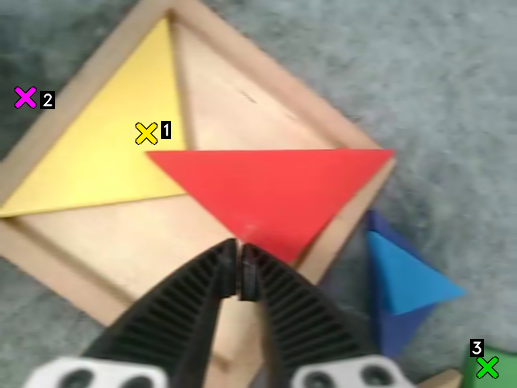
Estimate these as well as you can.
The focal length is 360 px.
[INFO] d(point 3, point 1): 176 millimetres
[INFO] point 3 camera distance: 160 millimetres
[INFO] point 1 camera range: 141 millimetres
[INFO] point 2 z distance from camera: 141 millimetres
